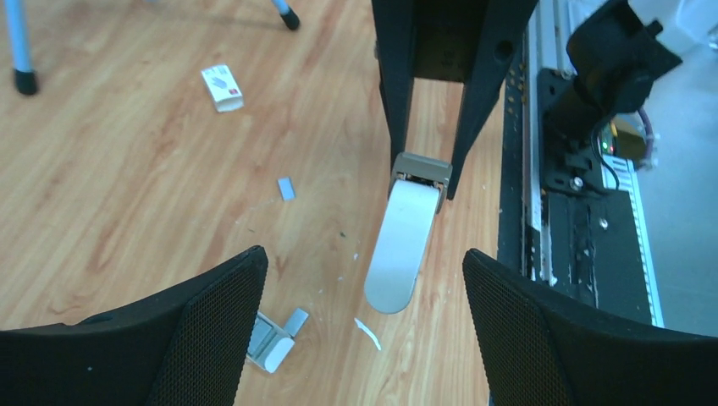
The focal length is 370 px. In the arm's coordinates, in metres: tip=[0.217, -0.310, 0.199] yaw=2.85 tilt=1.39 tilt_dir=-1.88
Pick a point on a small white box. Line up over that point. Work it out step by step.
Small white box: at (218, 76)
Going straight down, the gripper lands at: (350, 336)
Gap right in the picture ≈ -0.163 m
Gap up in the picture ≈ 0.275 m
Picture right, in the arm's axes = (cos(yaw), sin(yaw)) = (cos(2.85), sin(2.85)) = (-0.958, 0.287)
Picture up, in the arm's axes = (-sin(yaw), cos(yaw)) = (-0.287, -0.958)
Move = gap right × picture right + gap up × picture up = -0.163 × (-0.958, 0.287) + 0.275 × (-0.287, -0.958) = (0.077, -0.310) m
Target = tip + move = (0.217, -0.310) + (0.077, -0.310) = (0.294, -0.620) m
Distance to move = √(0.077² + (-0.310)²) = 0.319 m
Lined up before the move (within 0.02 m)? 0.319 ≥ 0.02, so no
